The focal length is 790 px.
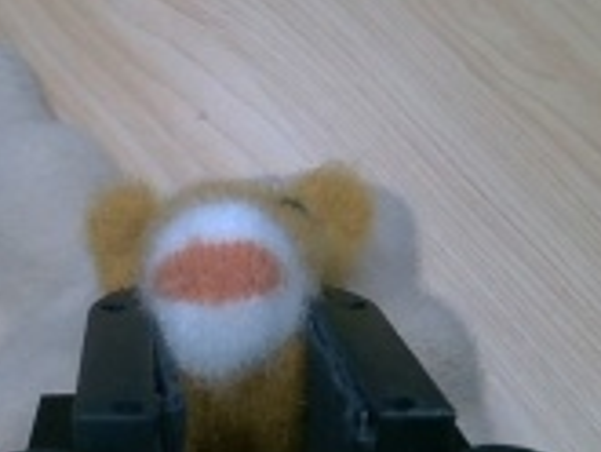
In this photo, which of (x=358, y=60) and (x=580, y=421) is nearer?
(x=580, y=421)

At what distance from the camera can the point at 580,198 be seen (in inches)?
11.58

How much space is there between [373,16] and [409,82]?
0.04 m

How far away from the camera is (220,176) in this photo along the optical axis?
0.28 meters

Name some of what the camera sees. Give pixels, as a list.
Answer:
- cream-and-tan plush toy (216, 267)

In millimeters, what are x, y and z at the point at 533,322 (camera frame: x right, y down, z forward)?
(73, 32, 267)

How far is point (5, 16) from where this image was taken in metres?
0.31

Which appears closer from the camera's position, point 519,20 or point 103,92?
point 103,92

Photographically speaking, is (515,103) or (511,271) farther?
(515,103)

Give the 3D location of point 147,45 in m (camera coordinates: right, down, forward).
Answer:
(-0.061, -0.070, 0.311)

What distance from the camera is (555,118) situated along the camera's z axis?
31.2 centimetres

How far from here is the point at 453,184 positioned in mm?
292

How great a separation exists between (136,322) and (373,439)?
31mm

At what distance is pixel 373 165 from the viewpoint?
0.29 meters

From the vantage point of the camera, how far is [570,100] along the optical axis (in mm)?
317

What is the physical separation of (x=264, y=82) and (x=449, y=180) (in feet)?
0.25

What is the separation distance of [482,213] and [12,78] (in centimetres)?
17.3

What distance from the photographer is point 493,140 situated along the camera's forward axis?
30.4cm
